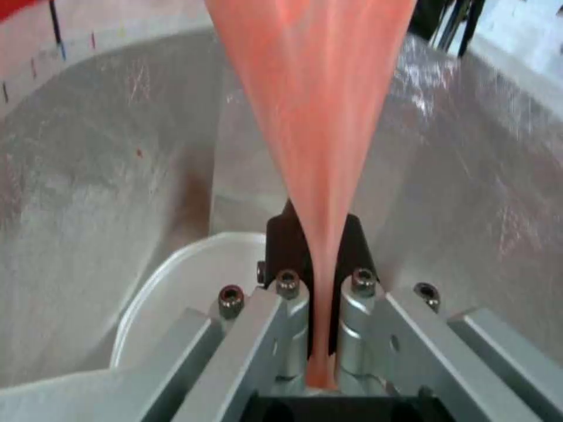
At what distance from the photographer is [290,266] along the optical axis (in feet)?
0.345

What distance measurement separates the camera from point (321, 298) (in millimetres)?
103

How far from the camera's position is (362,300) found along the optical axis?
3.67 inches

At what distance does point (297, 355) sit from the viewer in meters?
0.095

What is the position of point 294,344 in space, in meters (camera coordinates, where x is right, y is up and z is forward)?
(0.003, -0.033, 0.093)

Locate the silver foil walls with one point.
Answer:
[88, 176]

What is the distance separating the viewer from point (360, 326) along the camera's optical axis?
94 mm

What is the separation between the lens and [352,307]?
0.306 feet

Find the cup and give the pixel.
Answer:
(314, 111)

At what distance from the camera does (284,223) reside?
12.2cm

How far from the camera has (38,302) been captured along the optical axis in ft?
0.552

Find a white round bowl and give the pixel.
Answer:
(176, 293)
